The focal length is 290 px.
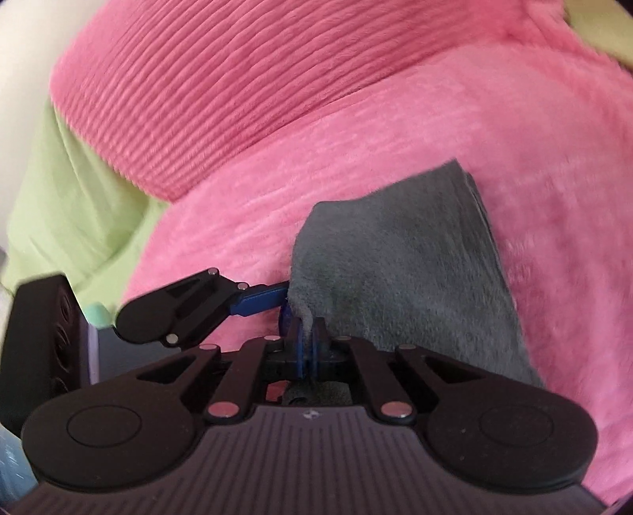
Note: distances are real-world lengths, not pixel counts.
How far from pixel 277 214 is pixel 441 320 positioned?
204 mm

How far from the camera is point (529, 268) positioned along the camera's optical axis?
4.98 inches

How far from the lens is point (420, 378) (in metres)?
0.066

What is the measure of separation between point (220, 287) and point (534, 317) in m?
0.186

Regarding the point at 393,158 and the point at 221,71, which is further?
the point at 221,71

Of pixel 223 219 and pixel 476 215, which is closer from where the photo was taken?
pixel 476 215

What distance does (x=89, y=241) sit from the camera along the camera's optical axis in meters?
0.656

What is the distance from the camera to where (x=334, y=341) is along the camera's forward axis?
100mm

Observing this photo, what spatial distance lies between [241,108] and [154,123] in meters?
0.158

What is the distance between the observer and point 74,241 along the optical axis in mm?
657

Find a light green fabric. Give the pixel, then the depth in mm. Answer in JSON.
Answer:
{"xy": [71, 198], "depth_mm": 554}

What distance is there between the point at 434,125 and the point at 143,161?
0.487 meters

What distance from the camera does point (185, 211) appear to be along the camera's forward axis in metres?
0.469

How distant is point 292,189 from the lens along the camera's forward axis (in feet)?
1.001

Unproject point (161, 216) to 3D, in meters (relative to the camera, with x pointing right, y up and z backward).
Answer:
(-0.312, 0.079, -0.565)

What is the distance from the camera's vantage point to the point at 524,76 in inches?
8.43

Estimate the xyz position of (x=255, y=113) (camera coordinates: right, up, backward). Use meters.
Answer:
(-0.079, 0.208, -0.400)

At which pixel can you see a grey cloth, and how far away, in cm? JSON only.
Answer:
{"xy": [399, 262], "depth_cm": 15.6}

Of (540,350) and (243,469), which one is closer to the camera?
(243,469)
